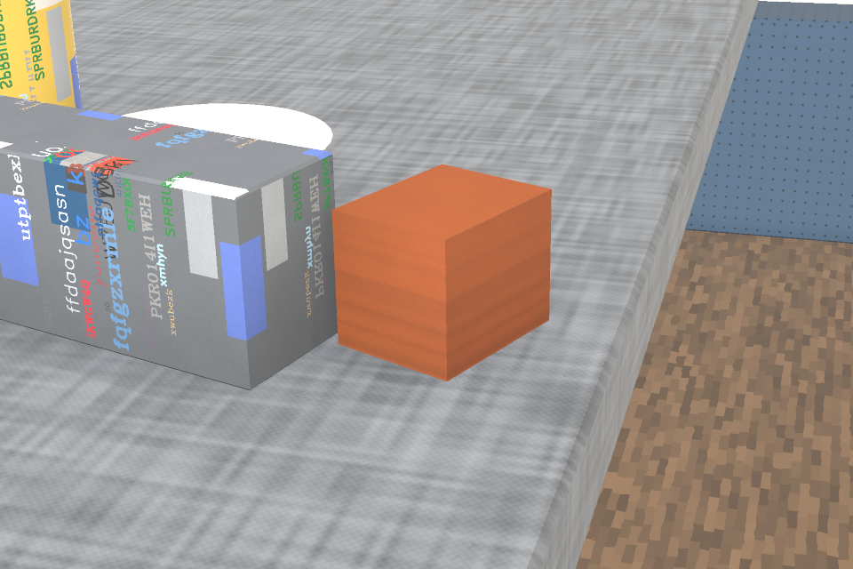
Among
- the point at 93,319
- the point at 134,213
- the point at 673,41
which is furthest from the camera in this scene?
the point at 673,41

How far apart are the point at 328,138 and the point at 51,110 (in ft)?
0.313

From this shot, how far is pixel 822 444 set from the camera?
213.2 centimetres

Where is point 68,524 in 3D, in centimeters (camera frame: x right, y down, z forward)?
(-7.0, 4.7, 26.6)

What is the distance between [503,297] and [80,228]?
0.103 m

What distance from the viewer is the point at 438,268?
12.14 inches

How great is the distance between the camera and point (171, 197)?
0.306 metres

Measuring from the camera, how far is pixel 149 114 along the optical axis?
0.460 meters

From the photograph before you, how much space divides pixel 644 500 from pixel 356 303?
172.3 cm

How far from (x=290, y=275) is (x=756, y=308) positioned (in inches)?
93.75

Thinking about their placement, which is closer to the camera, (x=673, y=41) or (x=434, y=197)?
(x=434, y=197)

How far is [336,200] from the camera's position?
0.436 meters

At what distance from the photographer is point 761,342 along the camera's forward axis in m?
2.470

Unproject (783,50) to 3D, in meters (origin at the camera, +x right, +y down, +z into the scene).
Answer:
(0.730, -0.479, 2.789)

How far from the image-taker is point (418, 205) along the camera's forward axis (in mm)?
326

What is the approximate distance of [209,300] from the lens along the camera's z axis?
12.26 inches

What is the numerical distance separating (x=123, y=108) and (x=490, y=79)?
5.93 inches

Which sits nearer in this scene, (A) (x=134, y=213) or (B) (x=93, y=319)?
(A) (x=134, y=213)

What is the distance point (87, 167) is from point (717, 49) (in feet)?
1.215

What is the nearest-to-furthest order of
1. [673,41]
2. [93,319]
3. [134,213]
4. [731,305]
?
[134,213] < [93,319] < [673,41] < [731,305]

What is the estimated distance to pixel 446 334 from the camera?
31.3cm

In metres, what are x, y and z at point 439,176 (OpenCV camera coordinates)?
(0.003, -0.027, 0.345)

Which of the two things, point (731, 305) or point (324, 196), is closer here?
point (324, 196)
